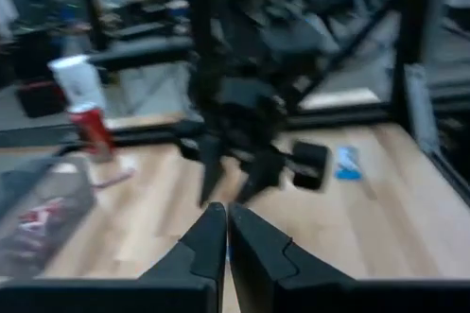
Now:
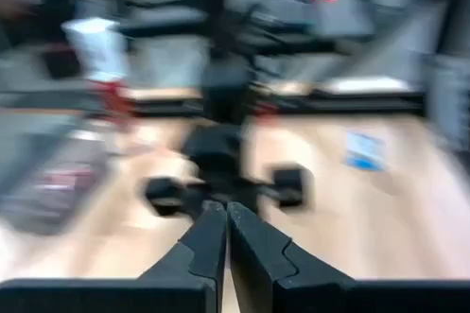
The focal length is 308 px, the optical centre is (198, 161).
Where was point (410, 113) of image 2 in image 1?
[384, 121]
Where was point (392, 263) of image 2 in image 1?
[389, 271]
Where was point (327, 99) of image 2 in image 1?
[304, 115]
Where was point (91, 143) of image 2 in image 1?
[70, 176]
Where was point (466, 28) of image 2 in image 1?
[424, 40]
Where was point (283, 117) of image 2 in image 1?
hidden
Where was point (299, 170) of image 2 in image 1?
moved
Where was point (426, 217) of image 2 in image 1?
[414, 222]
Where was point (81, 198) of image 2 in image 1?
[63, 234]
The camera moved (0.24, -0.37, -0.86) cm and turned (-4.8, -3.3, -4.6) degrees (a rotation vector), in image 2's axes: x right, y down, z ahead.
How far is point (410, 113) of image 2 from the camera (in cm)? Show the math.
In image 1: (384, 121)
Lens distortion: small
Without the rotation = (384, 121) rotated by (4.8, 3.3, 4.6) degrees = (416, 109)
Shift in x = 416 - 410 = 6 px, too small to triangulate
Depth: about 57.3 cm
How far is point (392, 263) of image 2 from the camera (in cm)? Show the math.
In image 1: (389, 271)
Lens distortion: small
Without the rotation = (389, 271) rotated by (4.8, 3.3, 4.6) degrees = (400, 262)
Shift in x = 400 - 392 = 8 px, too small to triangulate
Depth: about 33.9 cm
